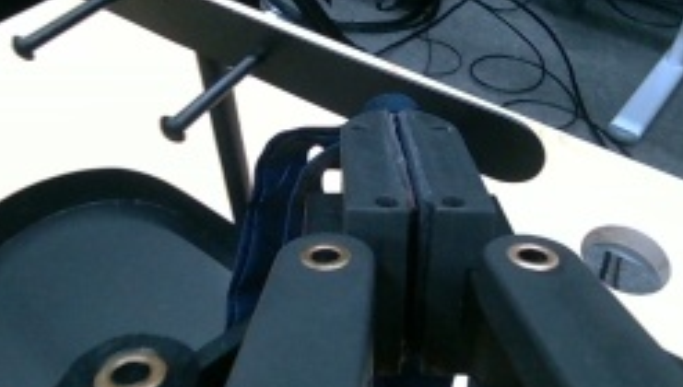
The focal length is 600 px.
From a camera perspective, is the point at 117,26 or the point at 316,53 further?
the point at 117,26

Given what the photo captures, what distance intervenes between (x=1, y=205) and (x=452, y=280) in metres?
0.345

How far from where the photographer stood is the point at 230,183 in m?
0.264

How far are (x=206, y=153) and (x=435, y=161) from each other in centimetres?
34.8

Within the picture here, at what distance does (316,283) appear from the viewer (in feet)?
0.226

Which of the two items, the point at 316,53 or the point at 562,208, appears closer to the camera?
the point at 316,53

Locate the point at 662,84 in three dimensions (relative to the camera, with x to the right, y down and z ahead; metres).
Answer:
(0.771, -0.263, 1.416)

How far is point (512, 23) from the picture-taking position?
5.452 ft

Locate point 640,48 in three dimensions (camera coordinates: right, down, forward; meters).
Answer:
(0.801, -0.389, 1.573)

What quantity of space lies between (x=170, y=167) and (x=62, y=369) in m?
0.150

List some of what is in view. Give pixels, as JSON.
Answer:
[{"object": "round cable grommet", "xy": [629, 258]}, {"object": "blue strap", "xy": [277, 183]}]

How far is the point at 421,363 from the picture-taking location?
0.087 metres

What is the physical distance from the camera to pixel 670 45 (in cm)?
158.4

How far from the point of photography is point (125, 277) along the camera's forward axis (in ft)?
1.145

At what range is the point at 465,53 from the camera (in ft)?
5.170

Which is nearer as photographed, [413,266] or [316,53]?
[413,266]

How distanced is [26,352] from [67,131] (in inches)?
7.11

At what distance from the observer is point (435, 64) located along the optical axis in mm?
1542
